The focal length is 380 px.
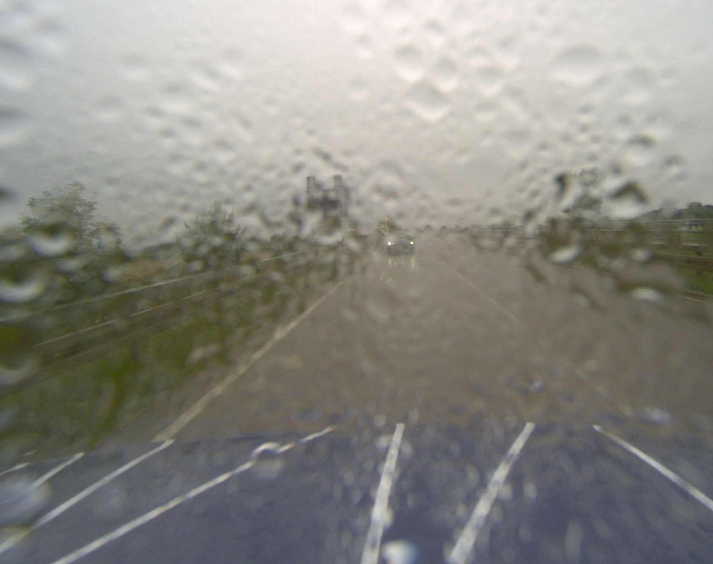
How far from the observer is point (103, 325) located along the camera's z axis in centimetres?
451

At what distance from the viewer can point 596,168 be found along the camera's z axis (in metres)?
28.1

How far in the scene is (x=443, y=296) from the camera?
29.9 ft

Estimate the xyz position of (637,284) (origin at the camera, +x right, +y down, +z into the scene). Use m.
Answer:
(6.96, 0.08, 8.82)

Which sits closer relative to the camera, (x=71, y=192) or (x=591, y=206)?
(x=71, y=192)

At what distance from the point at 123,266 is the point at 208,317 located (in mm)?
7603

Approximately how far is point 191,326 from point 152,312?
53cm

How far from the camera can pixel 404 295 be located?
9.49m

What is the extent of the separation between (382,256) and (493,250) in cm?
694

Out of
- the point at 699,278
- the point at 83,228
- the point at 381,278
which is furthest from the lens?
the point at 381,278

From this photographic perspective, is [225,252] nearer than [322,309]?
No

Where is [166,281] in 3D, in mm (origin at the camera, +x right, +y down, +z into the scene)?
(-7416, -130, 16492)

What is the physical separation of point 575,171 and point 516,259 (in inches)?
735

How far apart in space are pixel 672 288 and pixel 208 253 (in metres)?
22.8

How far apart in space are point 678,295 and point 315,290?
28.3 feet

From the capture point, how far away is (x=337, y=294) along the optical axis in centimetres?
1039

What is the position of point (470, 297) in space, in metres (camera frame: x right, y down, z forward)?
(2.71, 0.35, 8.85)

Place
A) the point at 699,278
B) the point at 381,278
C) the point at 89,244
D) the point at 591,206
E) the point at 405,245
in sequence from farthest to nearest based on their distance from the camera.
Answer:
the point at 591,206, the point at 405,245, the point at 381,278, the point at 89,244, the point at 699,278

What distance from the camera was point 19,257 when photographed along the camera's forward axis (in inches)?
376

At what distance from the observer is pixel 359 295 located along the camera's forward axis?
33.2 ft

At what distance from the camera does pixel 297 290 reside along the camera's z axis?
10.2 metres

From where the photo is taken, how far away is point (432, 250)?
85.8ft
